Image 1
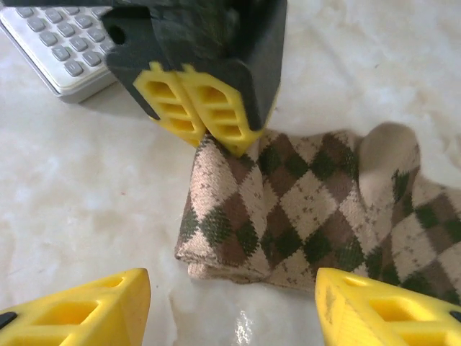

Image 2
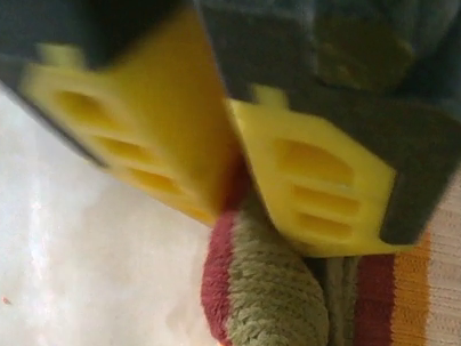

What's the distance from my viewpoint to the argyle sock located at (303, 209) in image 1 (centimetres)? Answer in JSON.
{"value_cm": 14.0}

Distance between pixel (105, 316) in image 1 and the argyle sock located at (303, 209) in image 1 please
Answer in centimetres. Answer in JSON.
{"value_cm": 10.2}

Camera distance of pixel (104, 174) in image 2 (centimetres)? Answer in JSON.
{"value_cm": 12.5}

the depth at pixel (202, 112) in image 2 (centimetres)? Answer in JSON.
{"value_cm": 7.9}

